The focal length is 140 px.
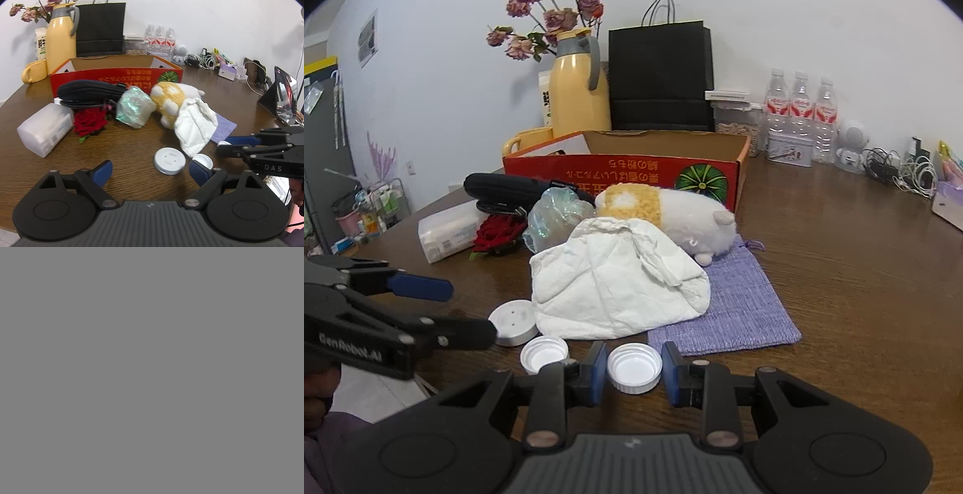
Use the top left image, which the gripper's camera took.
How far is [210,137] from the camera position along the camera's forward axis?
228mm

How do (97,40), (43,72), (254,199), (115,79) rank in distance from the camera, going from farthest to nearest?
(97,40), (43,72), (115,79), (254,199)

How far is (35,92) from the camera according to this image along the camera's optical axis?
33.3 cm

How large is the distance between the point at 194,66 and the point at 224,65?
0.196m

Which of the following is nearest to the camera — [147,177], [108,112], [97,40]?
[147,177]

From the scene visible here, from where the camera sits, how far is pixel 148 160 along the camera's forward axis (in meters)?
0.187

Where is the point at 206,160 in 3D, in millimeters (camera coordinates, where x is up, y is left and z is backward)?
(-46, -76, -183)

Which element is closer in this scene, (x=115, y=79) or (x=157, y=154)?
(x=157, y=154)

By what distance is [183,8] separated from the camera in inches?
25.05

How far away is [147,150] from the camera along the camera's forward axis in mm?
201

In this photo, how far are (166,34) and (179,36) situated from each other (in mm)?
96

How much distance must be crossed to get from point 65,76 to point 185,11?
32.97 inches

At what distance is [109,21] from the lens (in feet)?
1.683

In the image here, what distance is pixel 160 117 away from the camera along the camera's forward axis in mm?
274

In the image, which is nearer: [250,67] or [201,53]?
[201,53]

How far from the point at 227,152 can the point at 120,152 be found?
154mm

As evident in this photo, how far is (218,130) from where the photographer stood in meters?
0.252

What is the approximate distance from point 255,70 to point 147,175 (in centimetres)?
150.2

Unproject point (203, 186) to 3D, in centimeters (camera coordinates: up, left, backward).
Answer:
(-3.6, -3.1, -7.6)

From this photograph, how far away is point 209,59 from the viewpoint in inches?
32.02

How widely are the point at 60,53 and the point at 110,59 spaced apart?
0.213 meters

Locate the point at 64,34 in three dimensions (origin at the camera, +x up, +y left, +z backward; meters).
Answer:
(0.352, 0.332, -0.380)

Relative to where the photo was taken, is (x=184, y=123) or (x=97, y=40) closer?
(x=184, y=123)
